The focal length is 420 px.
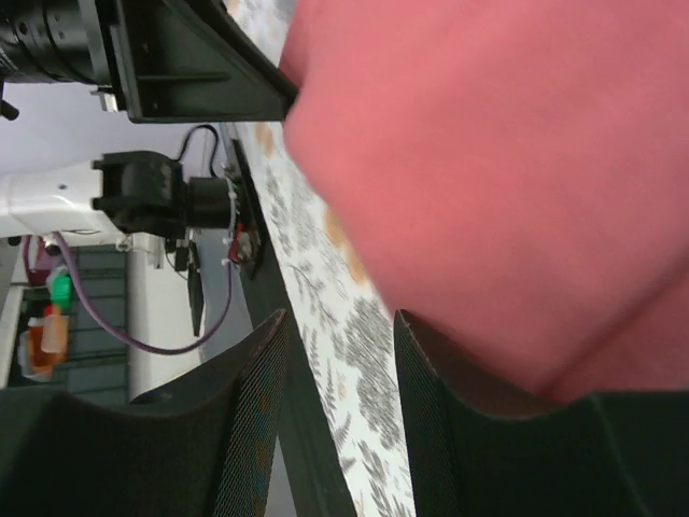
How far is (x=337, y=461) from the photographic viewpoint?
0.959ft

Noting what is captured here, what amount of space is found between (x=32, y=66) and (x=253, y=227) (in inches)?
9.88

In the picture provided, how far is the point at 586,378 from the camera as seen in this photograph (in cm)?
11.4

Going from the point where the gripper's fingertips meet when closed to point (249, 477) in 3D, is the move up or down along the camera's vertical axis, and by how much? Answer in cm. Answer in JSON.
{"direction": "down", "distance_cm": 2.4}

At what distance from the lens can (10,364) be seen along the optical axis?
7.706 ft

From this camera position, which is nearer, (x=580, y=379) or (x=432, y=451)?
(x=432, y=451)

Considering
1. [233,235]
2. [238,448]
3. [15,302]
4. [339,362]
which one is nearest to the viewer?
[238,448]

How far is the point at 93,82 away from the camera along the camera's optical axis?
0.759 feet

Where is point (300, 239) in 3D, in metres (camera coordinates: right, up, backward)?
(-0.036, 0.019, -0.348)

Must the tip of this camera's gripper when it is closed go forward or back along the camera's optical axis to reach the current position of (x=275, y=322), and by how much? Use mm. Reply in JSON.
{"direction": "back", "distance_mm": 22}

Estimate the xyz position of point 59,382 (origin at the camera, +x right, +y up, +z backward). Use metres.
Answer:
(-1.457, -0.611, -2.137)

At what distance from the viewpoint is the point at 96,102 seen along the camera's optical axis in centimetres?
65.7

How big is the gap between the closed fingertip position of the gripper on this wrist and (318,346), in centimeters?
17.7

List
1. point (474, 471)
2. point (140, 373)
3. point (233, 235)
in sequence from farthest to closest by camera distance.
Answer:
1. point (140, 373)
2. point (233, 235)
3. point (474, 471)

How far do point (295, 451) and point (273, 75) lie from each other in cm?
30.0

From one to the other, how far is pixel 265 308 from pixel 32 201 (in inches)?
9.81

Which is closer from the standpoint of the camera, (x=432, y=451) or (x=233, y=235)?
(x=432, y=451)

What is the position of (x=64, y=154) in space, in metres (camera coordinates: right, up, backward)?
(-0.467, 0.181, -0.695)

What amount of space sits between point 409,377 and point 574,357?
0.047 meters

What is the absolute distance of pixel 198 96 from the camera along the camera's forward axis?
22.0 cm

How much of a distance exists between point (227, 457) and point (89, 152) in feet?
2.605

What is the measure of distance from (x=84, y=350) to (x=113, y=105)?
247.9 cm

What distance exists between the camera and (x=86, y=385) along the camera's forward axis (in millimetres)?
2160

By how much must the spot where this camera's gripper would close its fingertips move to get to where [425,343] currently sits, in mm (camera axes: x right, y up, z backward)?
(22, -1, 41)

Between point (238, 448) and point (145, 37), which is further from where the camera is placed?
point (145, 37)

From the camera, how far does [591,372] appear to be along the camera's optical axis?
11.3 centimetres

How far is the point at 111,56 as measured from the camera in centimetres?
21.2
